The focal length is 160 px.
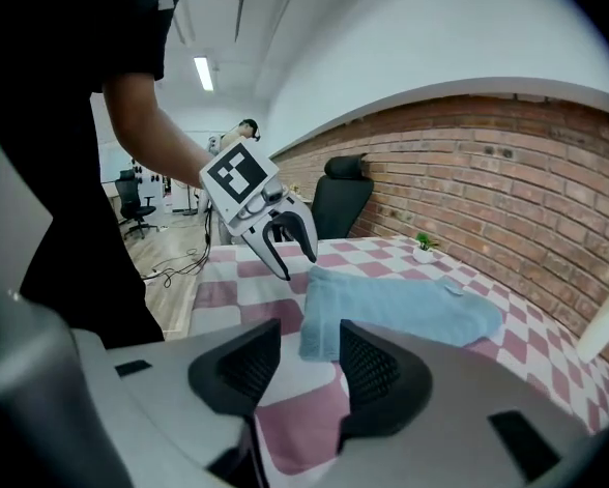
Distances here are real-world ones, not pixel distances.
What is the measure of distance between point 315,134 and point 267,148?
7.801ft

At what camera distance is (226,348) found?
0.063 metres

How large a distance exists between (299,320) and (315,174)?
5.164 ft

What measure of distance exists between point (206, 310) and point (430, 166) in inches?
35.14

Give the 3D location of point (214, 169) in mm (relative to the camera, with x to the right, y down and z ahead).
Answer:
(-97, -80, 147)

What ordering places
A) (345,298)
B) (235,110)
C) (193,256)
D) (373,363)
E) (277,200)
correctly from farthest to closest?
(235,110) → (193,256) → (345,298) → (277,200) → (373,363)

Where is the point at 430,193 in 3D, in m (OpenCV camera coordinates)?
(0.552, -0.226, 0.555)

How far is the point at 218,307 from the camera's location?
20.7 centimetres

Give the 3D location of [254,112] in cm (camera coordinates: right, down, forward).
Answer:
(-126.2, -321.7, 309.7)

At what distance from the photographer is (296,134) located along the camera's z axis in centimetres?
162.8

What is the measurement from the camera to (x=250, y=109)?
119.63 inches

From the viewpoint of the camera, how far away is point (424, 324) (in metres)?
0.196

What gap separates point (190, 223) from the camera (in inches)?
110.90

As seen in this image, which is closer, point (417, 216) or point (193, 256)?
point (417, 216)

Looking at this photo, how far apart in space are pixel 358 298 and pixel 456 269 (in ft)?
1.395

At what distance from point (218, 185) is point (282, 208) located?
0.095 metres

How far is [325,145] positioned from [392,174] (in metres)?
0.847

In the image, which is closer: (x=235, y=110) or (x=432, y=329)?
(x=432, y=329)

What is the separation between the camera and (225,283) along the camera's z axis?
259 millimetres

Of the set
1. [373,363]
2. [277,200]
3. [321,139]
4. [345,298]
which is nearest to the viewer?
[373,363]

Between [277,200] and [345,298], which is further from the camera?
[345,298]

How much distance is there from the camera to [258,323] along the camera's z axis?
0.096m

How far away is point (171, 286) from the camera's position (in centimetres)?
118.7
